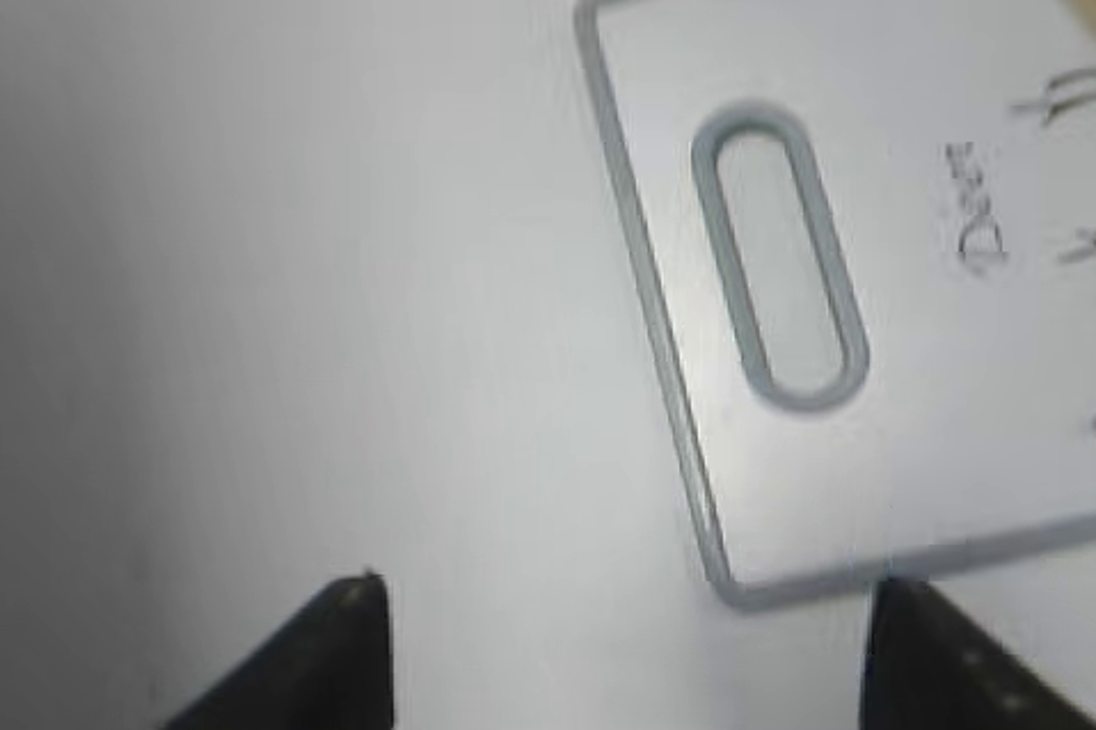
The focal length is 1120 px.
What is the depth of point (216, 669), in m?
0.368
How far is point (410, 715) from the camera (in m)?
0.358
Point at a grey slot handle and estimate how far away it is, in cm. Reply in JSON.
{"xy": [749, 117], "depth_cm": 37.2}
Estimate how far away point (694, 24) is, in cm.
38.2
